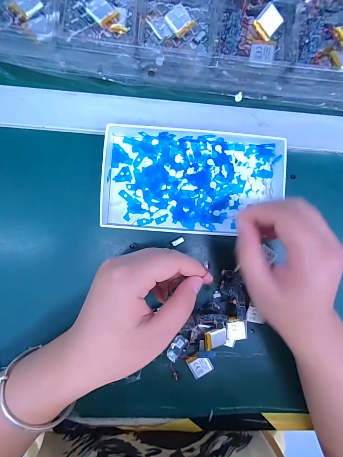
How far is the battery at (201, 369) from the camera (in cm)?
26.3
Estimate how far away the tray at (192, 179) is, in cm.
25.5
